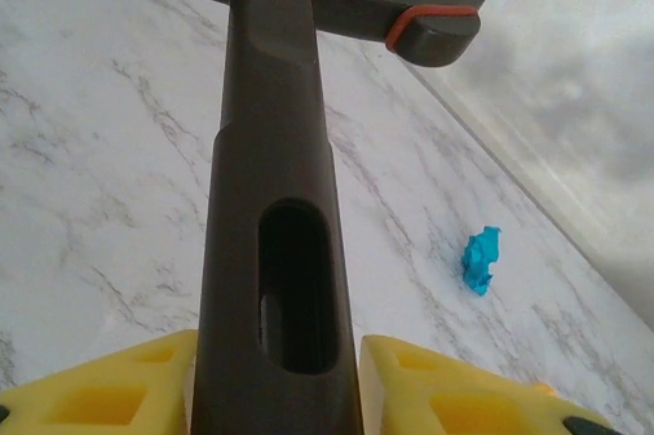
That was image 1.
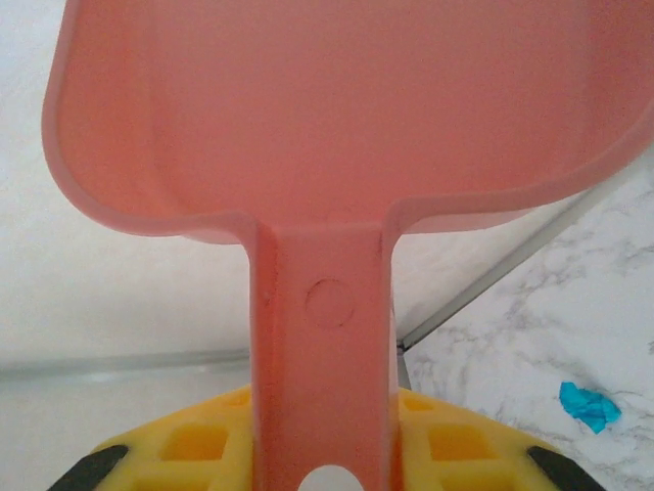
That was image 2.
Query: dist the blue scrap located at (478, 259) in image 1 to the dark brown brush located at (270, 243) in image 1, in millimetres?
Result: 389 mm.
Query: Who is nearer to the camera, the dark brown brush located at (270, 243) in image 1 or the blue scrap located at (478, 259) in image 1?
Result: The dark brown brush.
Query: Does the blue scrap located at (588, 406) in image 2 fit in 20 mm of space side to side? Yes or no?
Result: No.
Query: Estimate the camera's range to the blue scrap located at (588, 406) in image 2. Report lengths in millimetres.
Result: 468 mm.
